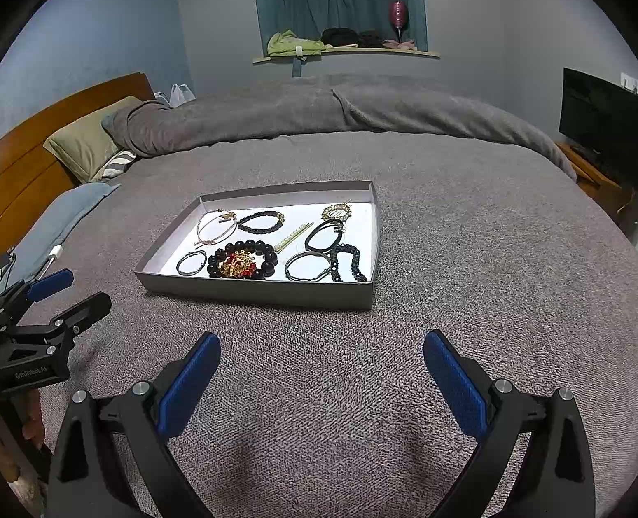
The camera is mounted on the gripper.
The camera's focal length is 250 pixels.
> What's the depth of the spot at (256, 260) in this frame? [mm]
Its depth is about 299 mm.
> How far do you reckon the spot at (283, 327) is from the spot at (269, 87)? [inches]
That's roughly 49.4 in.
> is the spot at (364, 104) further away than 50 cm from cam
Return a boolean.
True
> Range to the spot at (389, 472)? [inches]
4.7 in.
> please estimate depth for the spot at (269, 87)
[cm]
That's 104.6 cm.
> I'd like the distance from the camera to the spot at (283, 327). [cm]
Roughly 22.1 cm from the viewpoint.
